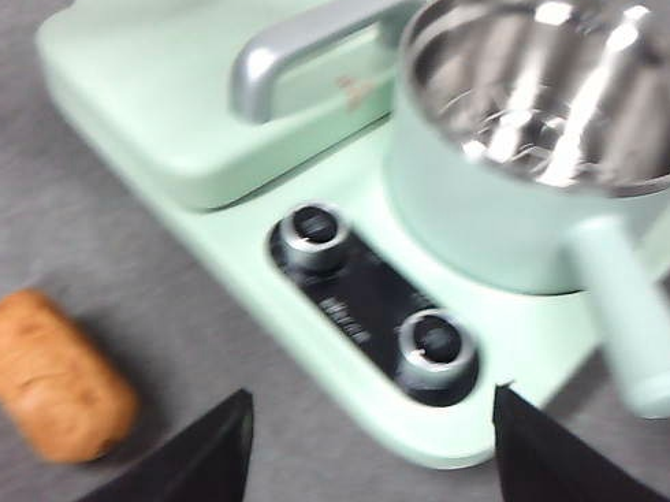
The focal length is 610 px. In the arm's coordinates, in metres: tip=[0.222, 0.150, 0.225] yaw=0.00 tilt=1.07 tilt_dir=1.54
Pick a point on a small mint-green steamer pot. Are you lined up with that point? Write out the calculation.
Small mint-green steamer pot: pixel (546, 140)
Going straight down, the gripper lands: below the picture
Offset right in the picture: about 0.109 m
Offset up in the picture: about 0.230 m
Picture right, in the arm's axes = (cos(yaw), sin(yaw)) = (cos(0.00), sin(0.00)) = (1.000, 0.000)
Picture up, in the arm's axes = (-sin(yaw), cos(yaw)) = (0.000, 1.000)
Move = offset right * picture right + offset up * picture up = 0.109 * (1.000, 0.000) + 0.230 * (0.000, 1.000) = (0.109, 0.230) m
Goal = tip + move = (0.222, 0.150) + (0.109, 0.230) = (0.331, 0.380) m
Length of the move = sqrt(0.109^2 + 0.230^2) = 0.255 m
Lined up (within 0.02 m)? 0.255 >= 0.02, so no
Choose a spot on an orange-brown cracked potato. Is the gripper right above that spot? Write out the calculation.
Orange-brown cracked potato: pixel (51, 375)
Going straight down, the gripper lands: below the picture
Offset right in the picture: about -0.137 m
Offset up in the picture: about 0.084 m
Picture right, in the arm's axes = (cos(yaw), sin(yaw)) = (cos(0.00), sin(0.00)) = (1.000, 0.000)
Picture up, in the arm's axes = (-sin(yaw), cos(yaw)) = (0.000, 1.000)
Move = offset right * picture right + offset up * picture up = -0.137 * (1.000, 0.000) + 0.084 * (0.000, 1.000) = (-0.137, 0.084) m
Goal = tip + move = (0.222, 0.150) + (-0.137, 0.084) = (0.085, 0.234) m
Length of the move = sqrt((-0.137)^2 + 0.084^2) = 0.161 m
Lined up (within 0.02 m)? 0.161 >= 0.02, so no
